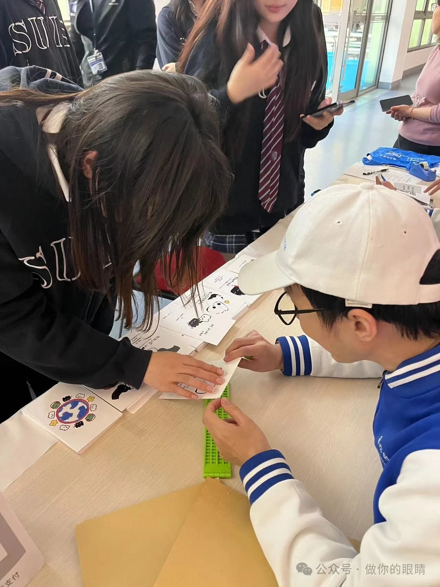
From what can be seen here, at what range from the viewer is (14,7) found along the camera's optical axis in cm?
149

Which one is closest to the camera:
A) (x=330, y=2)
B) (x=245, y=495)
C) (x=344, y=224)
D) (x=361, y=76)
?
(x=344, y=224)

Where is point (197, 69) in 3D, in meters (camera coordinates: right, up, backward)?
(-0.07, 0.68, -1.26)

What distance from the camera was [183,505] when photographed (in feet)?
2.07

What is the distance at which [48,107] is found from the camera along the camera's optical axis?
2.22 feet

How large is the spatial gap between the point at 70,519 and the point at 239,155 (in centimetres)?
111

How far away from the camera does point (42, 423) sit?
2.44 ft

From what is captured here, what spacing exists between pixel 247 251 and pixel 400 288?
2.60ft

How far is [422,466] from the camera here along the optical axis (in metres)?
0.46

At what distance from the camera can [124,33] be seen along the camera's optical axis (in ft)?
6.71

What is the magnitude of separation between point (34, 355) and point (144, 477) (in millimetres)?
293

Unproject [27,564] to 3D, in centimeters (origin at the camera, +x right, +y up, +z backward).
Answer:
(-25, -35, -54)

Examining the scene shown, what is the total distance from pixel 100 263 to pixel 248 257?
2.09ft

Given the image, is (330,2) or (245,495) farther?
(330,2)

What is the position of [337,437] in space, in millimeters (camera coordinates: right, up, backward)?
(211, -259, -739)

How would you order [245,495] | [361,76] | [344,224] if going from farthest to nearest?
[361,76] → [245,495] → [344,224]

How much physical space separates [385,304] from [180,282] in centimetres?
43

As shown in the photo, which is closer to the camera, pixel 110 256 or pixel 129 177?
pixel 129 177

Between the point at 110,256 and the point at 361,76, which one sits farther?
the point at 361,76

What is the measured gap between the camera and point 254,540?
596 mm

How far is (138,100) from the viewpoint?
0.59 m

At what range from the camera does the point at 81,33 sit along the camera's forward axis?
2100 mm

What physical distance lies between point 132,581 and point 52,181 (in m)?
0.60
